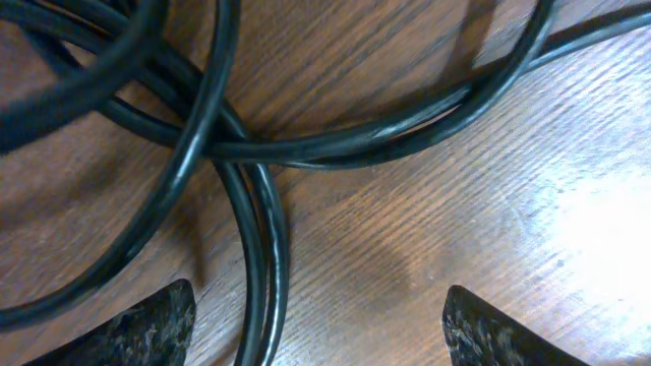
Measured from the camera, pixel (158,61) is 0.084 m away.
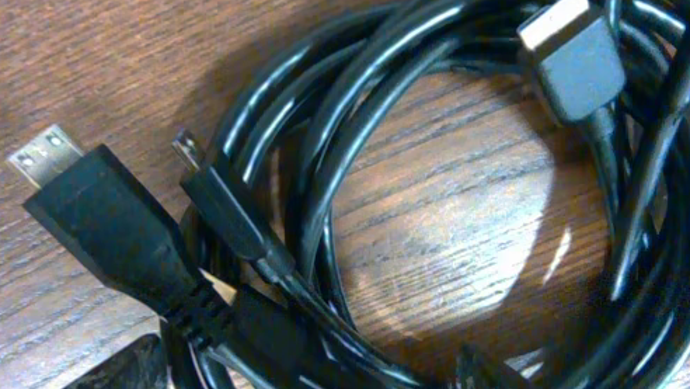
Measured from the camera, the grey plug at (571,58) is 0.079 m away.
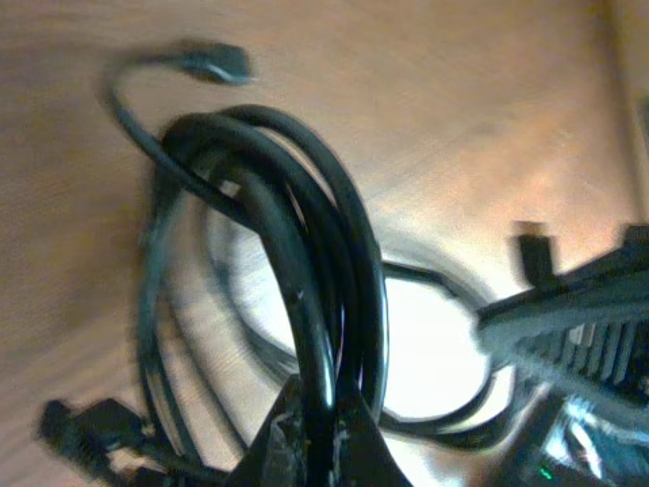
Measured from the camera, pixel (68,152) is 0.208 m away.
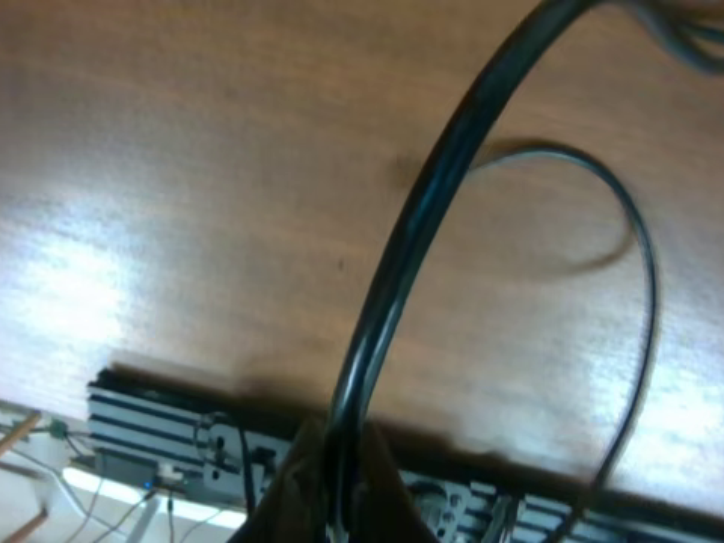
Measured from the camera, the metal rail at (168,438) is 0.373 m away.
